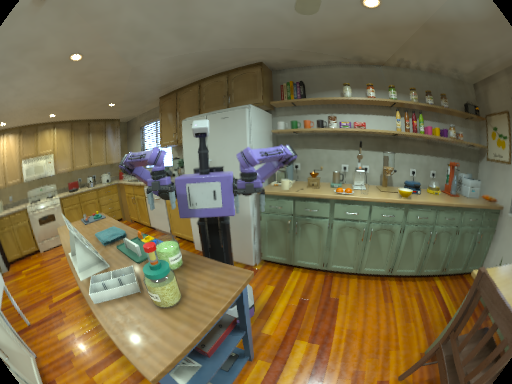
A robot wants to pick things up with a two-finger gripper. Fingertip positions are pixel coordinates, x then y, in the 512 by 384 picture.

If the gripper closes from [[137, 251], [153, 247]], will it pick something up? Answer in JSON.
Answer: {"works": false, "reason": "misses"}

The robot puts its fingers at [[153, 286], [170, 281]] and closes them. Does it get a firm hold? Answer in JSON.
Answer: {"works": false, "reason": "slips"}

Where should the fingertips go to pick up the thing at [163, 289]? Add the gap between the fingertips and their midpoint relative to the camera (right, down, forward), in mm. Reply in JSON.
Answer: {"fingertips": [[143, 256], [160, 252]], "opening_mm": 61, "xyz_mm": [-331, 199, 496]}

